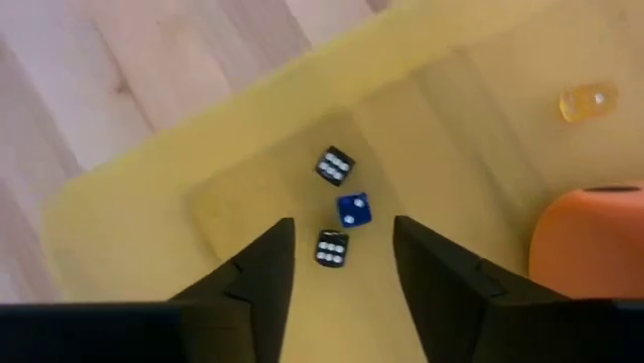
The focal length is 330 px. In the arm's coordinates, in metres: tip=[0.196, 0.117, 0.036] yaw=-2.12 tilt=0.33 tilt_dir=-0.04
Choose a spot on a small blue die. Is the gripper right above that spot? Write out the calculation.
Small blue die: at (353, 210)
Going straight down, the gripper lands at: (358, 214)
Gap right in the image ≈ -0.002 m
Gap up in the image ≈ 0.001 m
Image right, in the arm's axes = (cos(yaw), sin(yaw)) = (cos(-2.12), sin(-2.12)) = (-0.522, -0.853)
Image up, in the arm's axes = (-sin(yaw), cos(yaw)) = (0.853, -0.522)
Move = gap right × image right + gap up × image up = -0.002 × (-0.522, -0.853) + 0.001 × (0.853, -0.522) = (0.002, 0.001) m
Target = tip + move = (0.196, 0.117) + (0.002, 0.001) = (0.198, 0.118) m
Distance to move = √(0.002² + 0.001²) = 0.002 m
Lined up (within 0.02 m)? 0.002 < 0.02, so yes
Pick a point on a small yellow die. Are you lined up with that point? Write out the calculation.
Small yellow die: at (586, 103)
Going straight down, the gripper lands at: (358, 214)
Gap right in the image ≈ 0.093 m
Gap up in the image ≈ 0.047 m
Image right, in the arm's axes = (cos(yaw), sin(yaw)) = (cos(-2.12), sin(-2.12)) = (-0.522, -0.853)
Image up, in the arm's axes = (-sin(yaw), cos(yaw)) = (0.853, -0.522)
Move = gap right × image right + gap up × image up = 0.093 × (-0.522, -0.853) + 0.047 × (0.853, -0.522) = (-0.008, -0.104) m
Target = tip + move = (0.196, 0.117) + (-0.008, -0.104) = (0.188, 0.013) m
Distance to move = √((-0.008)² + (-0.104)²) = 0.104 m
Lined up (within 0.02 m)? 0.104 ≥ 0.02, so no
